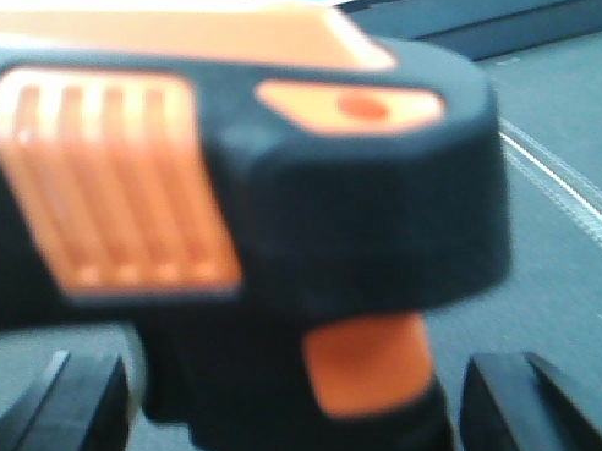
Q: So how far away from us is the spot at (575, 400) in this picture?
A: Estimated at 9.6 centimetres.
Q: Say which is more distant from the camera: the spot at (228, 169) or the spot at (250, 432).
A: The spot at (250, 432) is further away.
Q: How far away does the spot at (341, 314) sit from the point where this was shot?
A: I'd say 6.2 centimetres.
